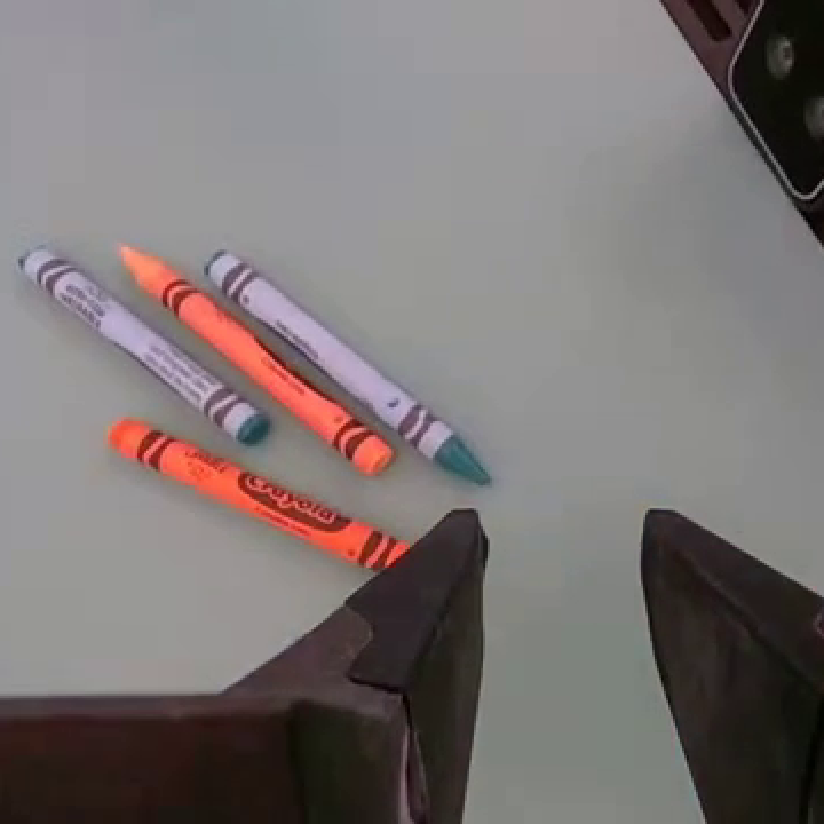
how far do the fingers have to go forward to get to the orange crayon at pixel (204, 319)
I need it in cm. 8.7 centimetres
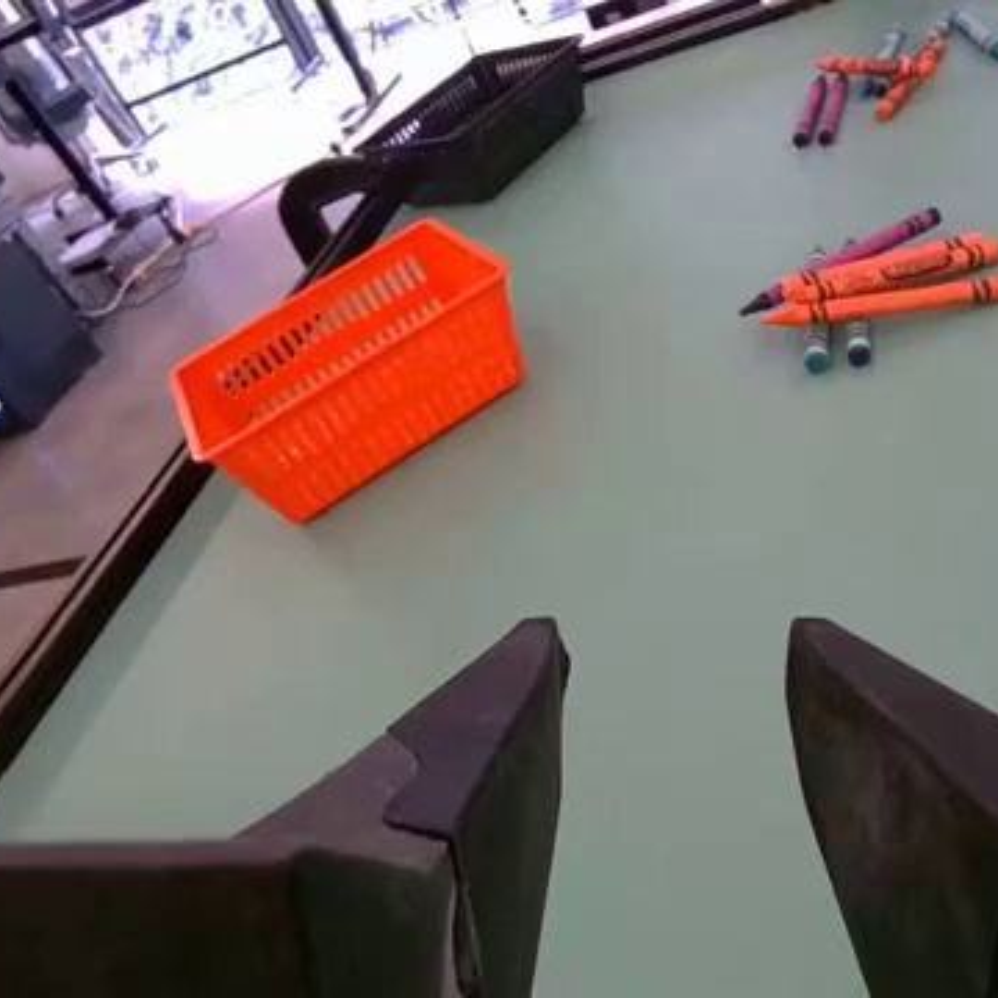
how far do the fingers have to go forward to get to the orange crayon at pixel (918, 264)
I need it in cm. 27.4 centimetres
